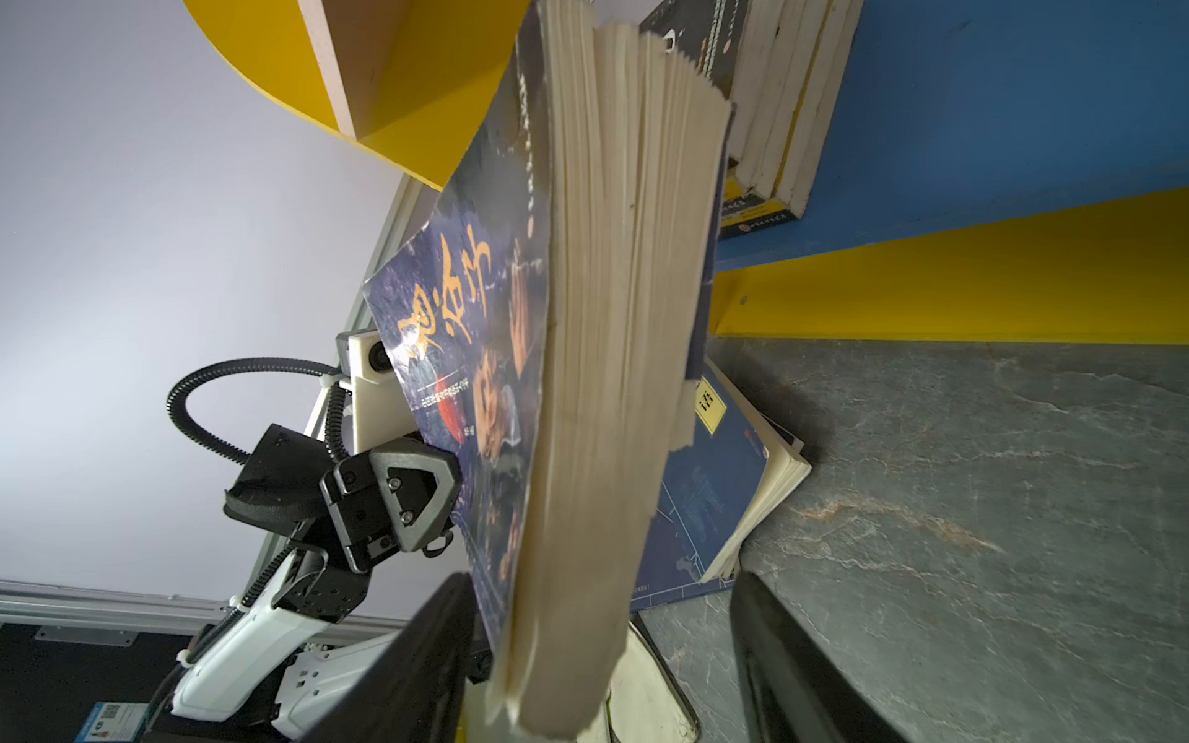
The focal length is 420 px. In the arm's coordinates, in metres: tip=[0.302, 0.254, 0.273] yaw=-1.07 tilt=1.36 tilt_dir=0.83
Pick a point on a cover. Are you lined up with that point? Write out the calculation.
Cover: at (456, 295)
Where the gripper would land, going straight down: (1050, 668)
Offset right in the image ~ -0.022 m
Offset up in the image ~ 0.091 m
Image right, in the arm's axes = (cos(yaw), sin(yaw)) = (cos(-1.07), sin(-1.07)) = (0.480, -0.877)
Image up, in the arm's axes = (-sin(yaw), cos(yaw)) = (0.877, 0.480)
Move = offset right * image right + offset up * image up = -0.022 * (0.480, -0.877) + 0.091 * (0.877, 0.480) = (0.069, 0.063) m
New position = tip + move = (0.302, 0.254) + (0.069, 0.063) = (0.371, 0.317) m
Distance to move = sqrt(0.069**2 + 0.063**2) = 0.093 m
Lined up (within 0.02 m)? 0.093 >= 0.02, so no
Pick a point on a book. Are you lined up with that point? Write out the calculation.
Book: at (728, 478)
Where the gripper would land, going straight down: (1050, 668)
Offset right in the image ~ -0.131 m
Offset up in the image ~ 0.136 m
Image right, in the arm's axes = (cos(yaw), sin(yaw)) = (cos(-1.07), sin(-1.07)) = (0.480, -0.877)
Image up, in the arm's axes = (-sin(yaw), cos(yaw)) = (0.877, 0.480)
Move = offset right * image right + offset up * image up = -0.131 * (0.480, -0.877) + 0.136 * (0.877, 0.480) = (0.056, 0.180) m
New position = tip + move = (0.302, 0.254) + (0.056, 0.180) = (0.358, 0.434) m
Distance to move = sqrt(0.056**2 + 0.180**2) = 0.189 m
Lined up (within 0.02 m)? 0.189 >= 0.02, so no
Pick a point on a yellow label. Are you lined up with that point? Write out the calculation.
Yellow label: at (708, 406)
Where the gripper would land, going straight down: (1050, 668)
Offset right in the image ~ -0.138 m
Offset up in the image ~ 0.212 m
Image right, in the arm's axes = (cos(yaw), sin(yaw)) = (cos(-1.07), sin(-1.07)) = (0.480, -0.877)
Image up, in the arm's axes = (-sin(yaw), cos(yaw)) = (0.877, 0.480)
Move = offset right * image right + offset up * image up = -0.138 * (0.480, -0.877) + 0.212 * (0.877, 0.480) = (0.120, 0.223) m
New position = tip + move = (0.302, 0.254) + (0.120, 0.223) = (0.422, 0.477) m
Distance to move = sqrt(0.120**2 + 0.223**2) = 0.253 m
Lined up (within 0.02 m)? 0.253 >= 0.02, so no
